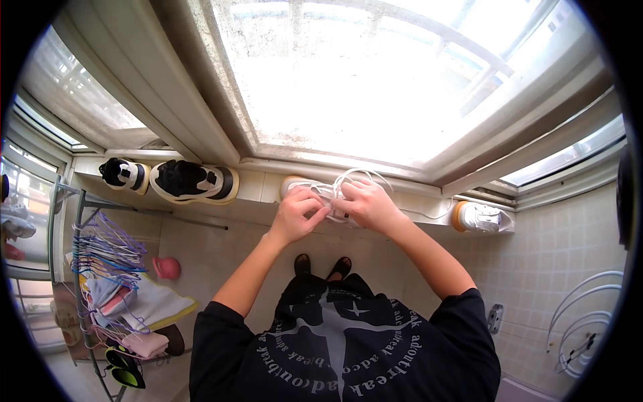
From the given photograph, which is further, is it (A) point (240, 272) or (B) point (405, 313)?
(A) point (240, 272)

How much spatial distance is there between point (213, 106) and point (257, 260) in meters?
0.304

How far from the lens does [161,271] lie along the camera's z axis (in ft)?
4.057

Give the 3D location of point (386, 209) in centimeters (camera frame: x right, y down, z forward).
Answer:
(13.6, 2.5, 38.3)

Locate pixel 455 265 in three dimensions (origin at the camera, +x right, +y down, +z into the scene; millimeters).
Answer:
(284, 141, 333)

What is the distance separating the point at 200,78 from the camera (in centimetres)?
21.4

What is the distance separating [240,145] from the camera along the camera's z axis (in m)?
0.421

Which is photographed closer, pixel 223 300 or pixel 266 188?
pixel 223 300

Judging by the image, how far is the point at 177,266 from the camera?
53.19 inches

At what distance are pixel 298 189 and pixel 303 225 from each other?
0.262 feet

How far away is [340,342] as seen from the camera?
0.907 feet

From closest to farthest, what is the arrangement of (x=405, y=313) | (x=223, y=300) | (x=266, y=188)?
(x=405, y=313) → (x=223, y=300) → (x=266, y=188)

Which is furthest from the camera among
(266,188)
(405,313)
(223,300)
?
(266,188)

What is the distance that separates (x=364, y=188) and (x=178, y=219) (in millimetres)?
2041

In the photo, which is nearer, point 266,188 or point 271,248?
point 271,248

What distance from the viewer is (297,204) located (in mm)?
412

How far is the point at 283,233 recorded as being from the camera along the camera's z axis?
413 millimetres

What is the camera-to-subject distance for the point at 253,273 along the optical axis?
1.279 feet

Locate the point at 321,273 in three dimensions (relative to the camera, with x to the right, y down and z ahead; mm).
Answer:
(48, 604, 1552)

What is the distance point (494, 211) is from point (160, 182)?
102.2cm

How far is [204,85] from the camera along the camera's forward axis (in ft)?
0.753

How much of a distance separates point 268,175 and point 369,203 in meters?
0.294

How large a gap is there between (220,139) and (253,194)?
197mm
